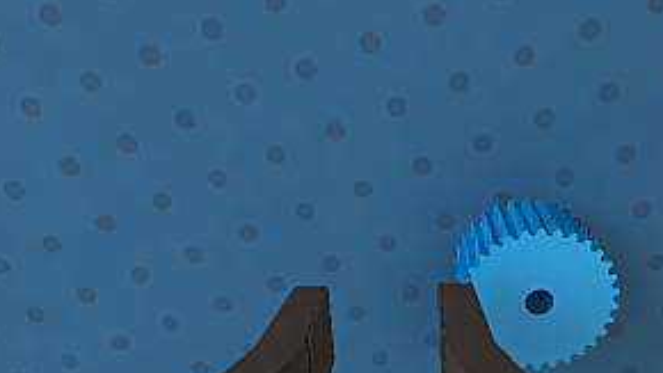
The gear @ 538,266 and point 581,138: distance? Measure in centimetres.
3.5 centimetres
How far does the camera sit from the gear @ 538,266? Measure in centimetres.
12.4 centimetres
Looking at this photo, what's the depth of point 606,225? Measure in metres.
0.139 metres
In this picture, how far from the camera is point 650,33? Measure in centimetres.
12.1 centimetres
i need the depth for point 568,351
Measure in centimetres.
13.0 centimetres
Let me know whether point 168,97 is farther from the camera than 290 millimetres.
no
